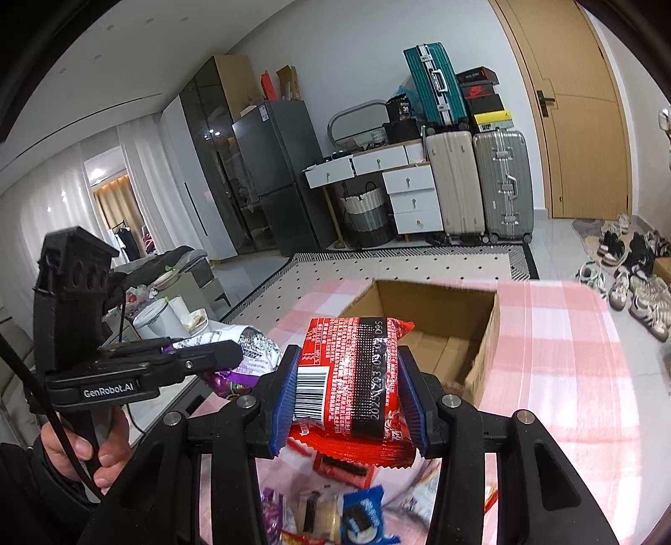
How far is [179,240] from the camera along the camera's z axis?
2876 millimetres

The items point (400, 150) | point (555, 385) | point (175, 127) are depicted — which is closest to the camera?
point (555, 385)

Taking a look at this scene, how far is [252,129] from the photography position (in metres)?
1.778

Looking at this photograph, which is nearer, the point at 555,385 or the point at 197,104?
the point at 555,385

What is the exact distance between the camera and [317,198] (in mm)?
2102

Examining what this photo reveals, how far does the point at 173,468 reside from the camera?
0.043 meters

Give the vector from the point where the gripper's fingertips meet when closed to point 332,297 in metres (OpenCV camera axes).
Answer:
(-0.035, -0.020, 0.478)

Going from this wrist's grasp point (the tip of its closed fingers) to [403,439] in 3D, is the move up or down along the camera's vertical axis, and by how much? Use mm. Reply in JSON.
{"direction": "down", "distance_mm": 23}

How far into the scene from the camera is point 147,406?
0.543 meters

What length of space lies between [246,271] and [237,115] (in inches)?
62.99

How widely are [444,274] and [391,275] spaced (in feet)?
1.072

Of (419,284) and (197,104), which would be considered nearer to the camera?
(419,284)

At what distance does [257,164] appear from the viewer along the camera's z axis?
198.1 cm

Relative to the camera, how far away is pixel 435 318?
371 mm

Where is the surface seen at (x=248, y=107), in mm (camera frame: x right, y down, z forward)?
(-862, -1596, 1706)

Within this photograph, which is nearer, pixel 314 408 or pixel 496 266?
pixel 314 408

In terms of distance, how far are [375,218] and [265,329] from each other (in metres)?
1.150

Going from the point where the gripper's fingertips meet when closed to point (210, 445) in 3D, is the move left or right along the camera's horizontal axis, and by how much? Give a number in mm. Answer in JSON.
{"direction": "left", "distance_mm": 44}

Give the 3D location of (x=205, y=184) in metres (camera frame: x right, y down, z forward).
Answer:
(-1.638, -1.234, 2.471)

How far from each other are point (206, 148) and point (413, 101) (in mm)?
2149

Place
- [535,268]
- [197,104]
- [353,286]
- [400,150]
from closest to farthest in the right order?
1. [353,286]
2. [535,268]
3. [400,150]
4. [197,104]

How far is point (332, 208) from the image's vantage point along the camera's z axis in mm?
2102

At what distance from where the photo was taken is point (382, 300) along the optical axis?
41.8cm

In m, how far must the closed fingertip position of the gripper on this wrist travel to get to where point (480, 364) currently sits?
0.152

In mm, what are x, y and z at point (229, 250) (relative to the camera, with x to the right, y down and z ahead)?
(-1487, -503, 2981)

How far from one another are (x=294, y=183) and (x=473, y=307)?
1951 mm

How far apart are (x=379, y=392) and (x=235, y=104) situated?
268.0 centimetres
